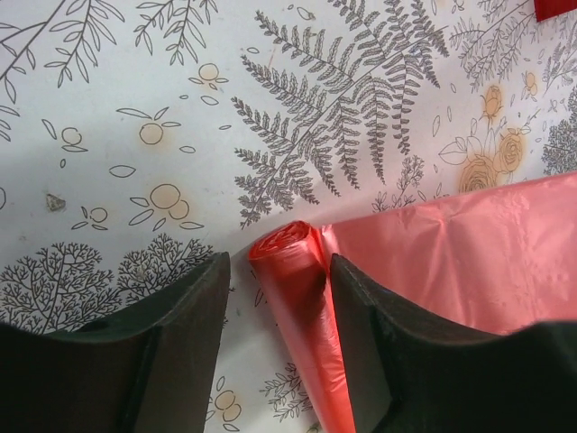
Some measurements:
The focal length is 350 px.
Q: Point <453, 95> — depth? Give it in millimeters. Reply in plain English.
A: Maybe 208 mm.
Q: Is point <380, 327> nearer the camera than point <449, 161>, or is it the reverse? Reply in plain English.
A: Should be point <380, 327>.
Q: What distance is point <355, 376> from the camera at? Give it in millimeters. Reply in plain English.
A: 102 mm, roughly.
Q: camera to point <248, 409> distance pls
Give it in millimeters. Reply in plain English.
A: 167 mm.
Q: Measure point <530, 59> to point <479, 103>, straight line. Give it in millimeters. Reply in plain English.
A: About 63 mm apart.
Q: I want to know how far point <479, 103> is from the camera. Give it in millimeters. Reply in plain English.
A: The depth is 220 mm.
Q: camera to point <530, 59> distance pls
Give it in millimeters. Reply in plain English.
A: I'd estimate 239 mm.
